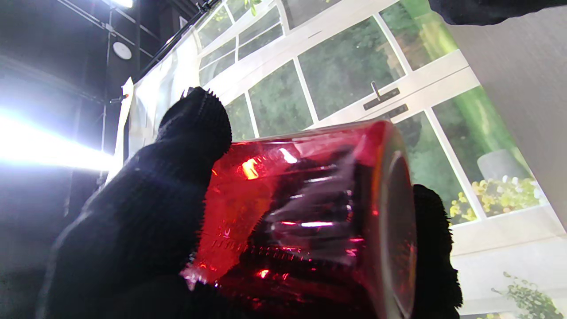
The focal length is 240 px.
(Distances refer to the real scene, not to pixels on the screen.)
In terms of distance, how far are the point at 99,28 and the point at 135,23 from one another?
0.555 m

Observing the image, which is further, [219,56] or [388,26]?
[219,56]

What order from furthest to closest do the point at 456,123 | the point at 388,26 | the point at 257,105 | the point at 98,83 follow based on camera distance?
the point at 98,83, the point at 257,105, the point at 388,26, the point at 456,123

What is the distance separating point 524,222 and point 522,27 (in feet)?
0.878

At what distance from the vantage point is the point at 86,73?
7.408 ft

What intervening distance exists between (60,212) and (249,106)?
6.871 ft

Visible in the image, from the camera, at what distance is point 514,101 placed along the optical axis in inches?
12.81

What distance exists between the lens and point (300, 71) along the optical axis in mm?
641

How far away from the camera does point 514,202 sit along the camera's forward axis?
36.2 centimetres

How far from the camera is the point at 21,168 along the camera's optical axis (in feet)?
5.811

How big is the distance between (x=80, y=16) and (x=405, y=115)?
325.7 centimetres

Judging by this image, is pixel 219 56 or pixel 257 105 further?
pixel 219 56

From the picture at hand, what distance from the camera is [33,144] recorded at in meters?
1.441

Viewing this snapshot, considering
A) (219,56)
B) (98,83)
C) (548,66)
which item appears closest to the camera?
(548,66)

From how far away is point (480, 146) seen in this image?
398mm

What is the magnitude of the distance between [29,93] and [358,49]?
2511 millimetres

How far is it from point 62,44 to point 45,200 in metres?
1.420

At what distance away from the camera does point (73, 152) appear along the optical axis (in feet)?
5.321

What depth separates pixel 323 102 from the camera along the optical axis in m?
0.581

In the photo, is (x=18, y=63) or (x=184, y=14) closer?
(x=18, y=63)

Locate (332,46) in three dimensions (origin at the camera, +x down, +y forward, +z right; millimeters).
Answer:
(-307, 605, 138)

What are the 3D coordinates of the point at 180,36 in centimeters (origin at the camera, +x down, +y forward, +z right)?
(-58.2, 105.5, -42.4)

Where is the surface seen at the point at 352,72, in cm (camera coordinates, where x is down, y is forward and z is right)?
(-22.2, 55.5, 17.4)
